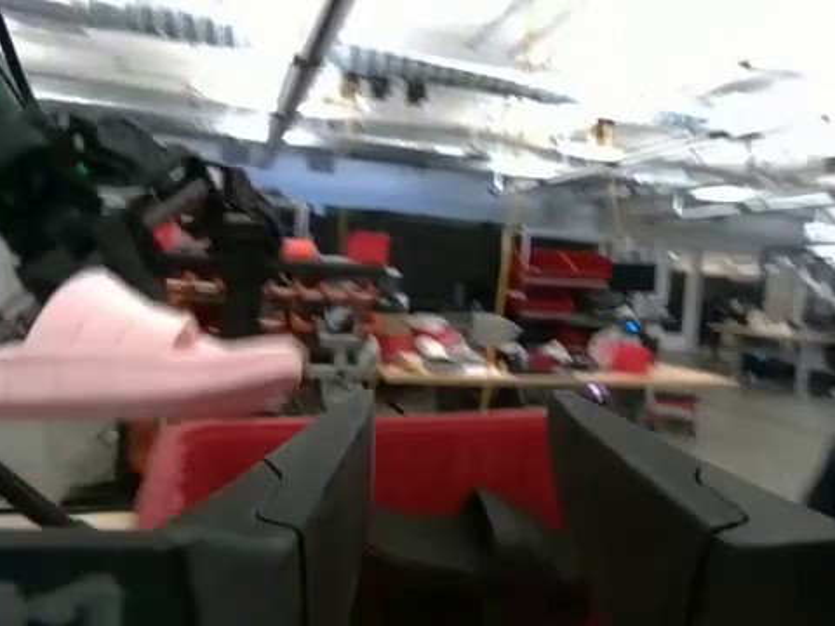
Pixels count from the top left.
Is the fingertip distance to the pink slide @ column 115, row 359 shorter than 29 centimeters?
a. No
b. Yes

b

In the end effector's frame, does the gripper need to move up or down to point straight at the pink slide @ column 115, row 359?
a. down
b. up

a

